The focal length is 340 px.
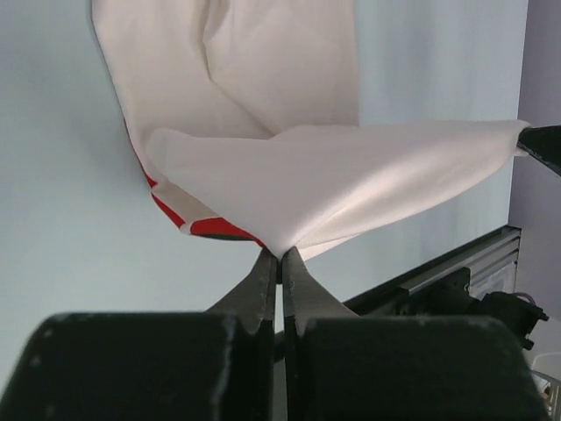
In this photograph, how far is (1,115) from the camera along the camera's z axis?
230 millimetres

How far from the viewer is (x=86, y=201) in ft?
0.876

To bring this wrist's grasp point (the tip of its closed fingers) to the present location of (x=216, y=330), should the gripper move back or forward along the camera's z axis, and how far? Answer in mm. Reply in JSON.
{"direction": "back", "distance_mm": 115}

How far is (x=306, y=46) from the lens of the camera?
0.351 m

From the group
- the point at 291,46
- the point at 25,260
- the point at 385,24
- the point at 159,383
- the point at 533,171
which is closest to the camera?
the point at 159,383

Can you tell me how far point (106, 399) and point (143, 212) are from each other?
0.283 metres

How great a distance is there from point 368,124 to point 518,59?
15.74 inches

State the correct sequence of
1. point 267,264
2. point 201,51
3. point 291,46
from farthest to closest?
1. point 291,46
2. point 201,51
3. point 267,264

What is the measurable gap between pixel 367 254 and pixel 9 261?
386 millimetres

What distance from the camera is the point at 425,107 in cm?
47.9

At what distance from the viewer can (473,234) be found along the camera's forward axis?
0.627 metres

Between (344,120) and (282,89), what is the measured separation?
0.085 metres

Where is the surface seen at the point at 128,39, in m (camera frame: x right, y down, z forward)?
(-0.120, -0.135, 0.262)

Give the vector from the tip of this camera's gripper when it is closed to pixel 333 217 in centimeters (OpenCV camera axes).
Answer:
(2.4, -1.6, 0.3)

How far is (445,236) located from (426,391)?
60.3 cm

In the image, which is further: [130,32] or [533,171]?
[533,171]

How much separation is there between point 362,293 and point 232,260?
220 millimetres

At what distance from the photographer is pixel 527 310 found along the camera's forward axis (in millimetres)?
484

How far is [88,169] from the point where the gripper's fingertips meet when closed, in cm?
19.5

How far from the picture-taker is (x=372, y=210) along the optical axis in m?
0.168

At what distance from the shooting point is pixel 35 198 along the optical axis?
0.814 ft

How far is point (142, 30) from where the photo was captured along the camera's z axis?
10.49 inches

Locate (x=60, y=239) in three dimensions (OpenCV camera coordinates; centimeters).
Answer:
(-17.2, 2.0, 26.2)

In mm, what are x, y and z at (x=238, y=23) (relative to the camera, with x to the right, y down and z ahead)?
(-40, -170, 305)

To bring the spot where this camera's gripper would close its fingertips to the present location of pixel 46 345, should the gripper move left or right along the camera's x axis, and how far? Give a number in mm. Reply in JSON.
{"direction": "left", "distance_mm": 21}

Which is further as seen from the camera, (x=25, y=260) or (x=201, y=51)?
(x=201, y=51)
